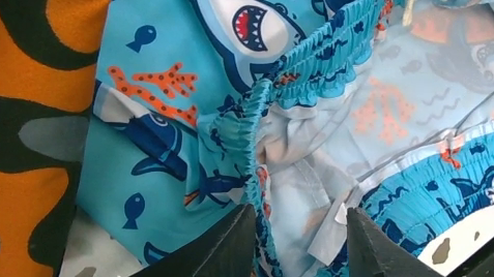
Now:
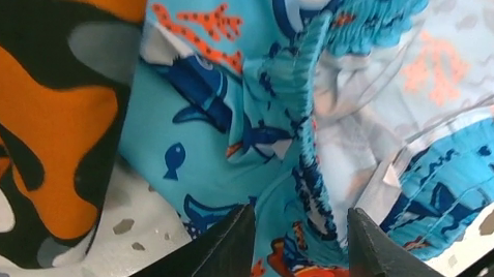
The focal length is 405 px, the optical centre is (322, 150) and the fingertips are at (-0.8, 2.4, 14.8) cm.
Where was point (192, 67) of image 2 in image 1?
[146, 126]
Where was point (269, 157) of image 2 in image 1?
[226, 203]
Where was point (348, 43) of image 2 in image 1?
[295, 97]
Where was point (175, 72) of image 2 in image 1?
[132, 129]
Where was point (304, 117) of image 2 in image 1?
[249, 175]
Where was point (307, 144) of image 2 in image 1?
[252, 199]
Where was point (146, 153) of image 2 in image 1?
[106, 204]
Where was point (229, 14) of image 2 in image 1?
[183, 72]
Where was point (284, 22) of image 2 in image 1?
[235, 78]
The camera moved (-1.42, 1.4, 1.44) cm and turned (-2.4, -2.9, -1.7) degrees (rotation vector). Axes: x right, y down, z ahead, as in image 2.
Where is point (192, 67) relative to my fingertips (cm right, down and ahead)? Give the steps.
Match in image 1: (146, 126)
Lens distortion: small
Without the rotation = (146, 126) rotated by (2.4, 2.9, 1.7) degrees = (170, 105)
Parallax in y = 105 - 67 = 38 px
Pixels from centre = 105 - 150 = -45 px
Depth = (focal length · move down - pixels from centre · move ahead) / parallax = (405 · 1.4 - (-45) · 1.44) / 38 = (567 - (-64.8)) / 38 = 631.8 / 38 = 16.6 cm
Right of the camera = (x - centre x) · depth / focal length = (192 - 322) · 16.6 / 405 = -5.3 cm
Down from the camera = (y - centre y) · depth / focal length = (67 - 150) · 16.6 / 405 = -3.4 cm
Offset = (right, down, depth) - fingertips = (-5.3, -3.4, 16.6) - (-0.8, 2.4, 14.8) = (-4.5, -5.8, 1.8) cm
Would the fingertips close on that exact spot? no
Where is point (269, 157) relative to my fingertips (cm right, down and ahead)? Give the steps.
Match in image 1: (226, 203)
Lens distortion: small
Without the rotation = (226, 203) rotated by (2.4, 2.9, 1.7) degrees = (247, 183)
Parallax in y = 183 - 157 = 26 px
Pixels from centre = 183 - 150 = 33 px
Depth = (focal length · move down - pixels from centre · move ahead) / parallax = (405 · 1.4 - 33 · 1.44) / 26 = (567 - 47.52) / 26 = 519.48 / 26 = 20.0 cm
Right of the camera = (x - centre x) · depth / focal length = (269 - 322) · 20.0 / 405 = -2.6 cm
Down from the camera = (y - centre y) · depth / focal length = (157 - 150) · 20.0 / 405 = 0.3 cm
Offset = (right, down, depth) - fingertips = (-2.6, 0.3, 20.0) - (-0.8, 2.4, 14.8) = (-1.8, -2.1, 5.2) cm
Would the fingertips close on that exact spot? no
